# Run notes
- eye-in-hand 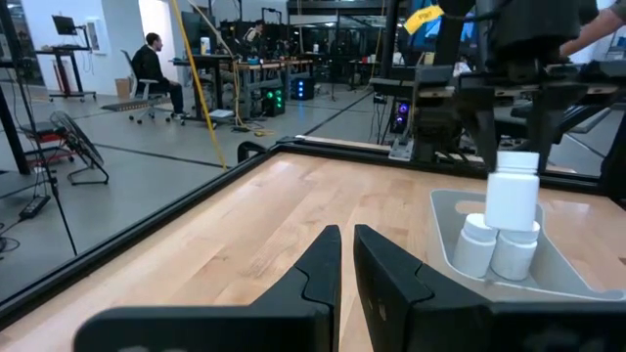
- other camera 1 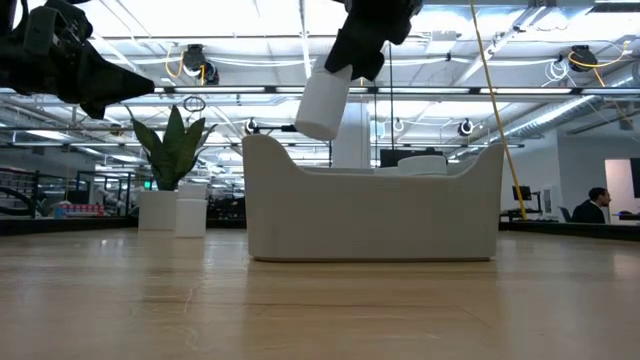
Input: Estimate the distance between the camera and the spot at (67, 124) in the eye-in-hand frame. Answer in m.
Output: About 2.52 m.
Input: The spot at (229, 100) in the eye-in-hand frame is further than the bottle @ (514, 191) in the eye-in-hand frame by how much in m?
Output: About 4.22 m.
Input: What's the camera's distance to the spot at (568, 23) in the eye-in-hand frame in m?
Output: About 0.24 m.
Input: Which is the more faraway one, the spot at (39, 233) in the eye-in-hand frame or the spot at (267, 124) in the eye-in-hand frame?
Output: The spot at (267, 124) in the eye-in-hand frame.
